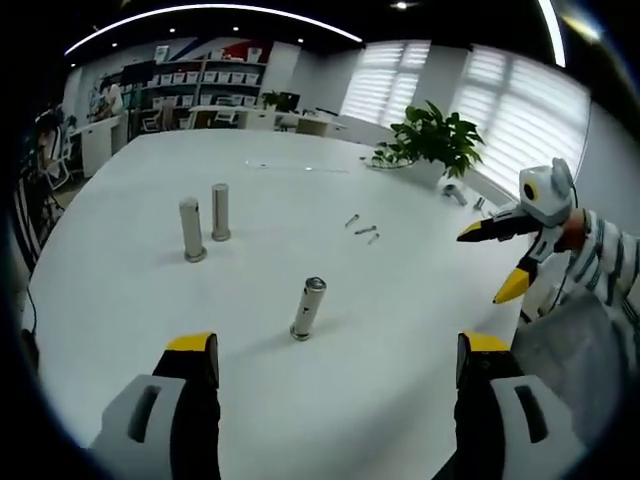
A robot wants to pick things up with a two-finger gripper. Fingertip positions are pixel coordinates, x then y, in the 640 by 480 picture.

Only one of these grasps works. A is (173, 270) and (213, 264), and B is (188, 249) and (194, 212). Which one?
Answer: B

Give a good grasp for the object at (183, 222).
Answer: [[172, 233], [209, 226]]

